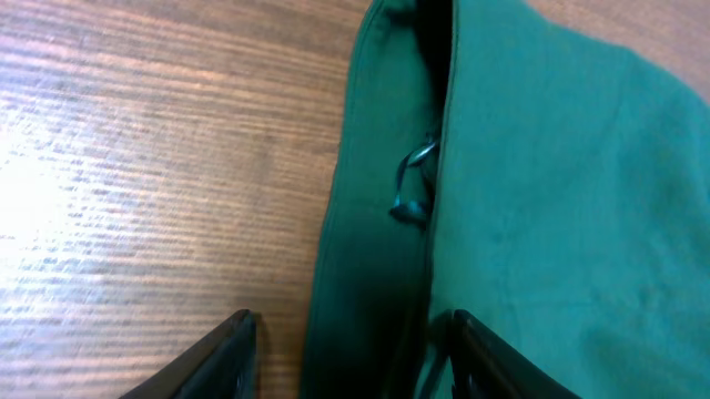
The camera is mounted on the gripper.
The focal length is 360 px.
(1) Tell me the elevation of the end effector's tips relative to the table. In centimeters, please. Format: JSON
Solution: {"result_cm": 1.7}
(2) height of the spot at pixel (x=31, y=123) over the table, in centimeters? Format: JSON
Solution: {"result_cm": 0.0}
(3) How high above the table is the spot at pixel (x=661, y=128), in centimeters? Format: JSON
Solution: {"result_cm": 1.7}
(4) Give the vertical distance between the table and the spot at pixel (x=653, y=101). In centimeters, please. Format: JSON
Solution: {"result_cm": 1.6}
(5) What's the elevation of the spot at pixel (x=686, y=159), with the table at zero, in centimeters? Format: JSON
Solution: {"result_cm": 2.0}
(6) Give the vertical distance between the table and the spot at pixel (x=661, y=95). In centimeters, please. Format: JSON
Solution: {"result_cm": 1.7}
